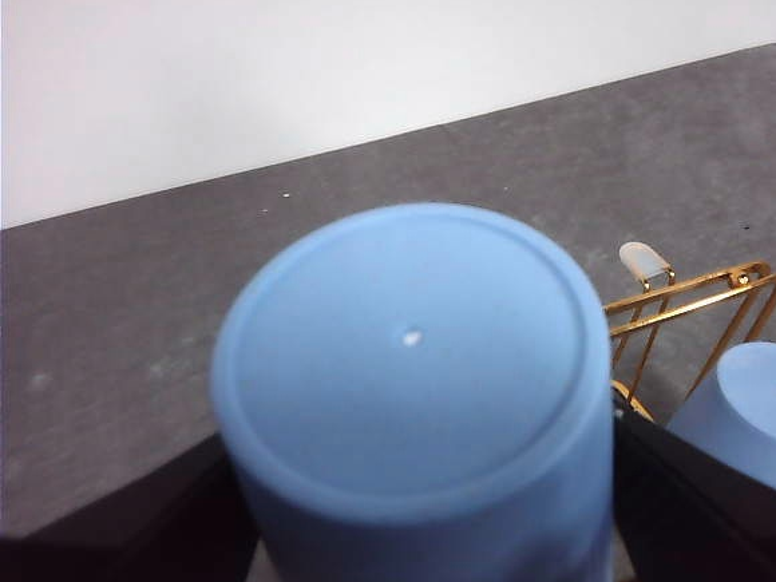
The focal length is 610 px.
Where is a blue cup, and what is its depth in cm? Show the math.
Pixel: (411, 367)
Edge pixels: (216, 411), (610, 408)
Apparent span = √((610 − 216)² + (411 − 408)²) = 394 px
Physical span ≈ 5.5 cm
Distance from the camera = focal length × physical span ÷ apparent span = 610 × 5.5 ÷ 394 = 8.5 cm
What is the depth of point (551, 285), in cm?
9.2
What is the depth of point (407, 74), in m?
0.627
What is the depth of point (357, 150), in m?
0.655
